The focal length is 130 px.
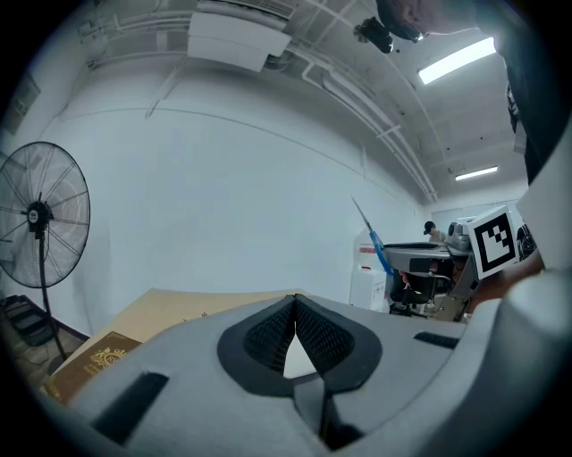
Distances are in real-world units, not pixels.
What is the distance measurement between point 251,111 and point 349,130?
1528mm

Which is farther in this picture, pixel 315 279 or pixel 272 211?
pixel 315 279

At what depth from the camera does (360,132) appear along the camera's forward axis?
1912mm

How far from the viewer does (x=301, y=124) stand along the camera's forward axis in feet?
4.344

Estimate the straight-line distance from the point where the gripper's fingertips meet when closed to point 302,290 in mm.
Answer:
1071

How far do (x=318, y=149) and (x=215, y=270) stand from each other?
5.088 ft

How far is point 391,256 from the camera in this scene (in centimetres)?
18.2

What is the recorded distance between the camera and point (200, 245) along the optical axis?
0.808m

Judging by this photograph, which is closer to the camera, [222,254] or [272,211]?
[222,254]

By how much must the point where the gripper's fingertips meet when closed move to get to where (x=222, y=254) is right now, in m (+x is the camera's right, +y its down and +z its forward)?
(-0.461, 0.132, 0.758)

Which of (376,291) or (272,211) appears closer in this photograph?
(272,211)

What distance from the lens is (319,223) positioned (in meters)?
1.266

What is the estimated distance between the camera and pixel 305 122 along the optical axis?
1352mm

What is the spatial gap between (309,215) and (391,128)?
1.780 metres

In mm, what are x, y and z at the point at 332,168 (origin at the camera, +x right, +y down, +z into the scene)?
(497, -691, 1440)

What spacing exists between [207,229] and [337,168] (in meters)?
1.489

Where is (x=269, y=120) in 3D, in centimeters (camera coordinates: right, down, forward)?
(-19.5, -109.6, 114.3)

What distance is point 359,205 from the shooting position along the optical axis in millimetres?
1594

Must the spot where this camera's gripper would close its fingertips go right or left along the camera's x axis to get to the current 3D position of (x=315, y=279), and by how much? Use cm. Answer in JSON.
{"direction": "right", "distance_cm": 24.2}

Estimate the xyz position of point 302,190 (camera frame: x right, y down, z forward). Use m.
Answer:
(0.127, -0.349, 1.218)

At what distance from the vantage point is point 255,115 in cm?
108.0

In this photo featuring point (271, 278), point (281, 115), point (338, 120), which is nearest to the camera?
point (271, 278)

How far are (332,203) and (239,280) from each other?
1.148 m

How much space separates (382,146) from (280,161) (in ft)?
8.291

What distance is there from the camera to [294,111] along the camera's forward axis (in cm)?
130.7

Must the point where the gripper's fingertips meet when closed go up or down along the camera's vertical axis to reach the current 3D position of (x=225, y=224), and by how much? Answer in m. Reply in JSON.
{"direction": "up", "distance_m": 0.079}

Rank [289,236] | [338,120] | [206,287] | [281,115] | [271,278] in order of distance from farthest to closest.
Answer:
[338,120], [281,115], [289,236], [271,278], [206,287]
